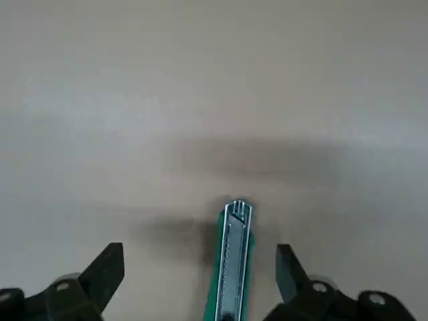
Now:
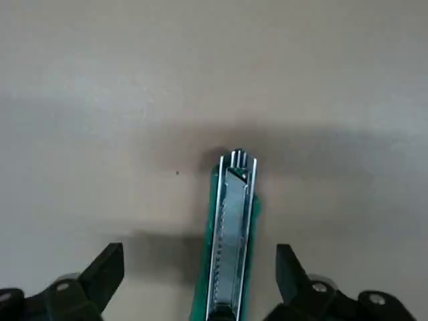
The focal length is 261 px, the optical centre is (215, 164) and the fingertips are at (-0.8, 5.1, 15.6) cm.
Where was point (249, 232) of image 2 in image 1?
[246, 261]
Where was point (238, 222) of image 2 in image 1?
[238, 252]
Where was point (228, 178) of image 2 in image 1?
[231, 220]
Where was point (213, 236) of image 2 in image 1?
[220, 264]
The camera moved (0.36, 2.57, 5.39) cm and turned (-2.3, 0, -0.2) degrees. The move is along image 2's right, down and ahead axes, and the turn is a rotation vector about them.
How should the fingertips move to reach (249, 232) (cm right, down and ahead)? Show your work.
Match in image 1: (246, 261)
Lens distortion: small, but the point shifts too little to triangulate reliably
Depth ≈ 15.0 cm
Right of the camera = (x − centre x) × depth / focal length = (249 − 215) × 15.0 / 261 = 2.0 cm
Down from the camera = (y − centre y) × depth / focal length = (232 − 164) × 15.0 / 261 = 3.9 cm
From the fingertips = (right, down, depth) − fingertips = (2.0, 3.9, 15.0) − (-0.8, 5.1, 15.6) = (2.8, -1.2, -0.6) cm
If I closed now, would that point be between the fingertips? maybe
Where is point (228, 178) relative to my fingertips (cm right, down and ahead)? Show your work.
Match in image 1: (231, 220)
Lens distortion: small
Without the rotation = (231, 220) rotated by (2.3, 0, 0.2) degrees = (231, 209)
Shift in y = 209 − 178 = 31 px
Pixels from centre = 209 − 164 = 45 px
Depth = (focal length × move down − pixels from centre × move ahead) / shift = (261 × 2.57 − 45 × 5.39) / 31 = (670.77 − 242.55) / 31 = 428.22 / 31 = 13.8 cm
Right of the camera = (x − centre x) × depth / focal length = (228 − 215) × 13.8 / 261 = 0.7 cm
Down from the camera = (y − centre y) × depth / focal length = (178 − 164) × 13.8 / 261 = 0.7 cm
From the fingertips = (right, down, depth) − fingertips = (0.7, 0.7, 13.8) − (-0.8, 5.1, 15.6) = (1.5, -4.4, -1.8) cm
If I closed now, would that point be between the fingertips? no
